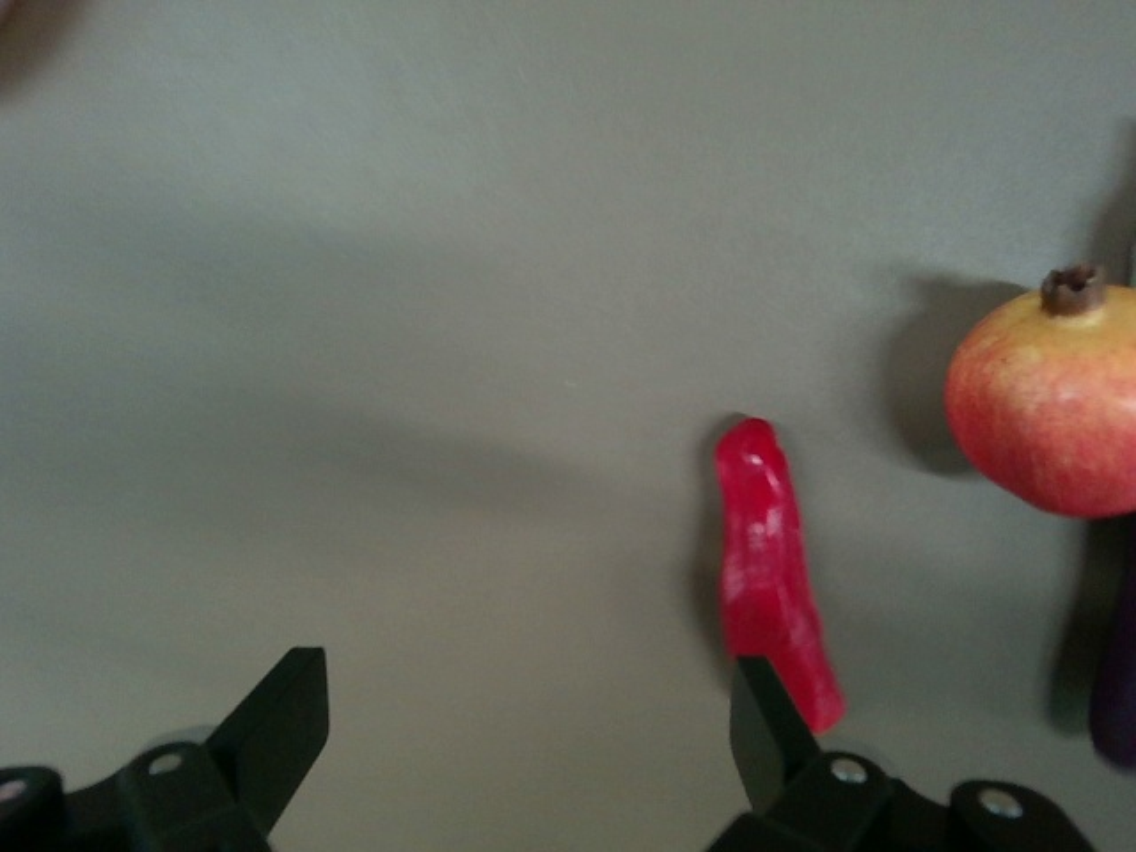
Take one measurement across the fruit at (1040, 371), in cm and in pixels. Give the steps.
Real size ~ 7.2 cm
Opposite edges: (1040, 290), (1040, 508)
Apparent size = 508 - 290 = 218 px
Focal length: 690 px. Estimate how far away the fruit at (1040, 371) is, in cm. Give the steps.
Depth = focal length * real size / apparent size = 690 * 7.2 / 218 = 22.8 cm
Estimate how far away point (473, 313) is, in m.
0.29
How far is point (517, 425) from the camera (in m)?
0.30
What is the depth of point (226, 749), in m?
0.12
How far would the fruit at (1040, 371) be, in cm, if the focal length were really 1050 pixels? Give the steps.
Depth = focal length * real size / apparent size = 1050 * 7.2 / 218 = 34.7 cm
